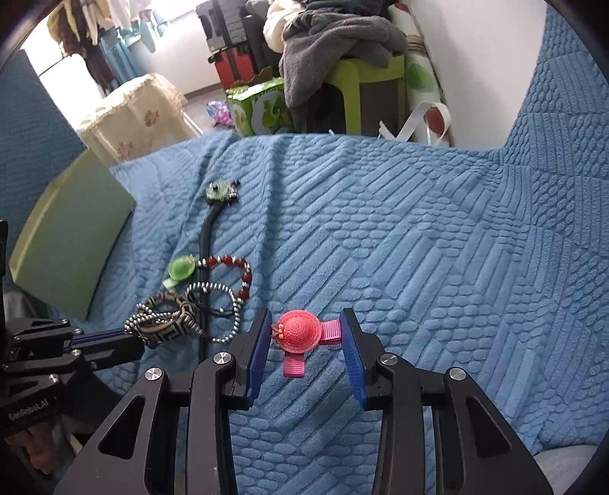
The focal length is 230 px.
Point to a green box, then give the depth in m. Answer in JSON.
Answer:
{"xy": [259, 106], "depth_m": 0.582}

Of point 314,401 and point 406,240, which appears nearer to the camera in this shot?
point 314,401

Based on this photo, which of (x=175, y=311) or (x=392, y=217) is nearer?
(x=175, y=311)

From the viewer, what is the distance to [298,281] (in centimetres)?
16.7

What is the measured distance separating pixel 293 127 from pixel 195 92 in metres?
1.810

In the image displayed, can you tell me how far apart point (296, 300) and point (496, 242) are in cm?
18.7

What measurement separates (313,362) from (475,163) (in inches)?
11.01

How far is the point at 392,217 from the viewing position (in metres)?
0.186

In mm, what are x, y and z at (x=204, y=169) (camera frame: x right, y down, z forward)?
(-118, -101, 251)

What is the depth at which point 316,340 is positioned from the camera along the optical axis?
4.25 inches

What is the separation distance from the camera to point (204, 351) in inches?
5.75

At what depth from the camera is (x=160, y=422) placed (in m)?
0.046

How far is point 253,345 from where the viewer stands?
0.086m

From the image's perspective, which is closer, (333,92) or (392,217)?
(392,217)

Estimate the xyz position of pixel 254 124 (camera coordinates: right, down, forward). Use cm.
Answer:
(-14.5, -38.7, 61.4)

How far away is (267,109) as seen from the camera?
1.987 ft

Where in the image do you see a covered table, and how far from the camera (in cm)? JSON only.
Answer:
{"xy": [129, 114], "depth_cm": 42.8}

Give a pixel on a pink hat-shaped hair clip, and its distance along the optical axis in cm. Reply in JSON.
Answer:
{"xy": [298, 331], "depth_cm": 10.7}

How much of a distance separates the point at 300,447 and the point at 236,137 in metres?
0.353

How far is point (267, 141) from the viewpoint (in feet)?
0.843
